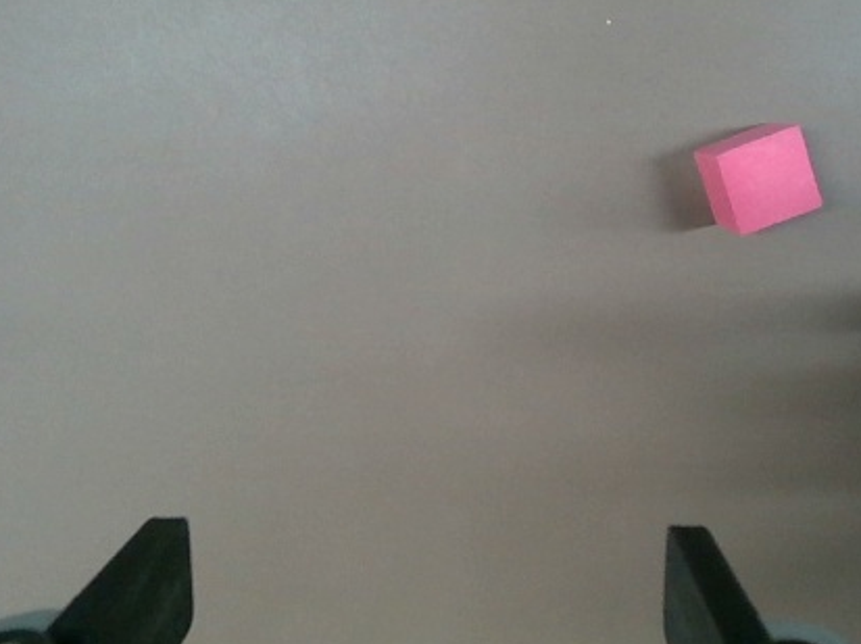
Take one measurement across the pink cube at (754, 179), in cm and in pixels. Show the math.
Physical size ≈ 7.2 cm
Edges: (707, 195), (810, 161)
Size in the image = √((810 − 707)² + (195 − 161)²) = 108 px
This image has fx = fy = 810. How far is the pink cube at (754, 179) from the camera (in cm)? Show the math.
Depth = focal length × physical size ÷ size in the image = 810 × 7.2 ÷ 108 = 54.0 cm
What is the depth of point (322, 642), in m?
0.69
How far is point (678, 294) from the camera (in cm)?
62.4
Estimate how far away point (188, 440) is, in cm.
65.3
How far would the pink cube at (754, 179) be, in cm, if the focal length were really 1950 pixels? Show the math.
Depth = focal length × physical size ÷ size in the image = 1950 × 7.2 ÷ 108 = 130.0 cm
